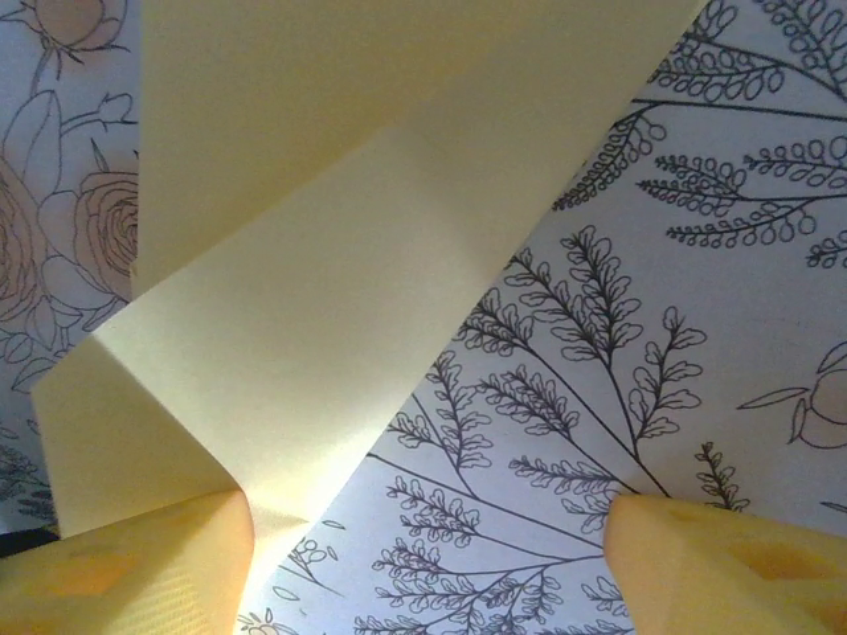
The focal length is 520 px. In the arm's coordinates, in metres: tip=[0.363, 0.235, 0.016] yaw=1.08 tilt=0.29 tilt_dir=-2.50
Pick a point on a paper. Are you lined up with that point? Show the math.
Paper: at (332, 265)
Going straight down, the gripper lands at: (441, 494)
Offset right in the picture ~ -0.016 m
Offset up in the picture ~ 0.046 m
Picture right, in the arm's axes = (cos(yaw), sin(yaw)) = (cos(1.08), sin(1.08)) = (0.471, 0.882)
Picture up, in the arm's axes = (-sin(yaw), cos(yaw)) = (-0.882, 0.471)
Move = offset right * picture right + offset up * picture up = -0.016 * (0.471, 0.882) + 0.046 * (-0.882, 0.471) = (-0.048, 0.008) m
Target = tip + move = (0.363, 0.235) + (-0.048, 0.008) = (0.315, 0.243) m
Length of the move = sqrt((-0.048)**2 + 0.008**2) = 0.049 m
Lined up (within 0.02 m)? 0.049 >= 0.02, so no
